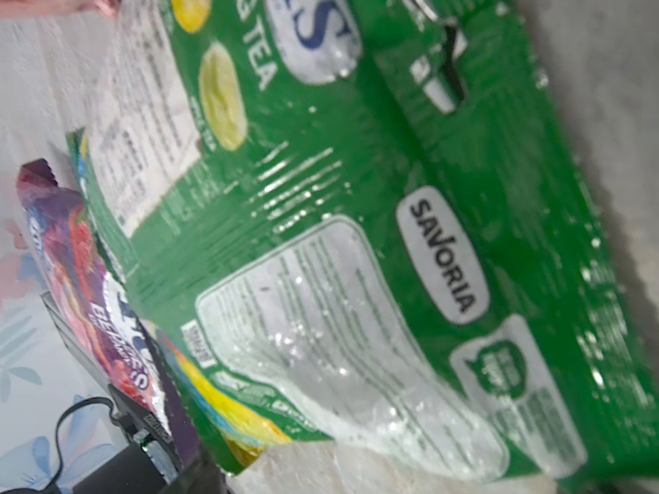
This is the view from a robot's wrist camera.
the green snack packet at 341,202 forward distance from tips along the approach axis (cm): 0.9
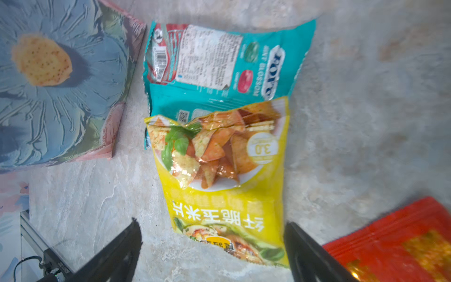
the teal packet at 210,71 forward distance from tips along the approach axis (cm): 9.4
